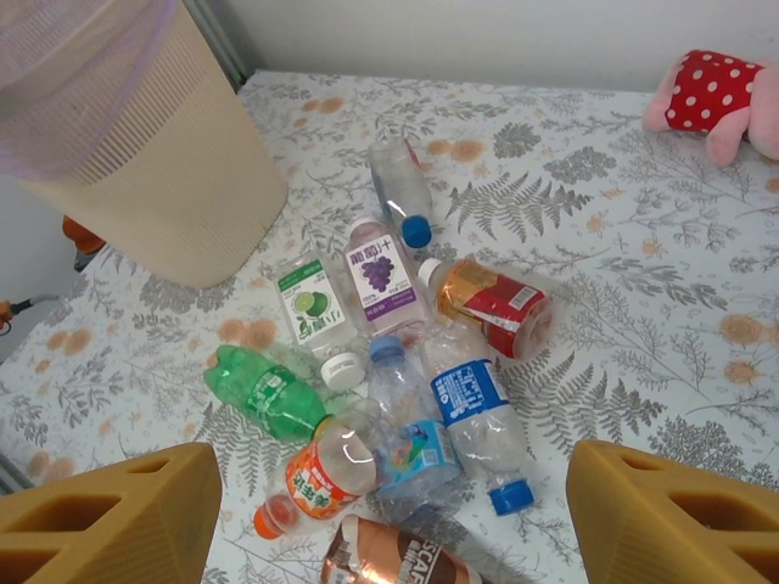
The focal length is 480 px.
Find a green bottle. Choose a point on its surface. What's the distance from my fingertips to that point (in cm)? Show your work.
Where the fingertips would meet: pixel (393, 465), depth ≈ 9.4 cm
Green bottle: pixel (265, 392), depth ≈ 42.9 cm
Forward = object depth − fingertip depth = 42.9 − 9.4 = 33.5 cm
Right of the fingertips ≈ -11.2 cm
Down from the fingertips ≈ 5.7 cm
Straight-line distance = √(forward² + right² + down²) = √(33.5² + (-11.2)² + 5.7²) = 35.8 cm
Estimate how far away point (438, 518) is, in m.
0.39
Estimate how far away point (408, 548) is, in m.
0.33
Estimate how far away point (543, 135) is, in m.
0.58
